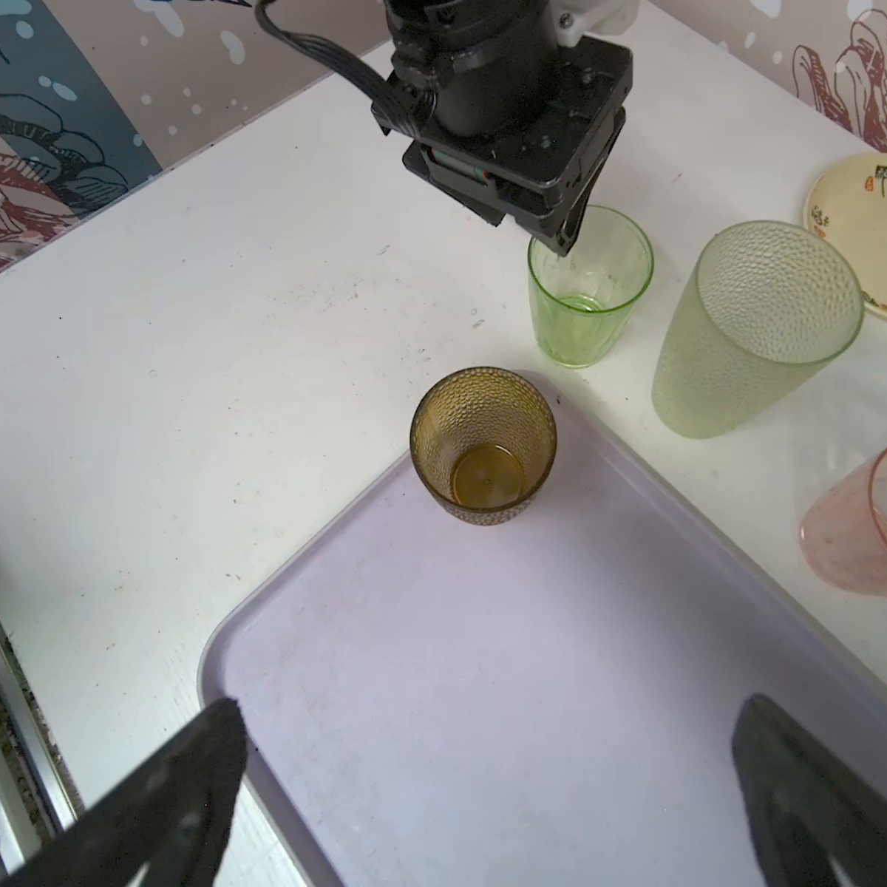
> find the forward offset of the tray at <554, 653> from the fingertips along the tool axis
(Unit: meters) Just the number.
0.142
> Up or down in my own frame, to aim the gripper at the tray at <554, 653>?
down
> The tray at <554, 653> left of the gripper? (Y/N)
N
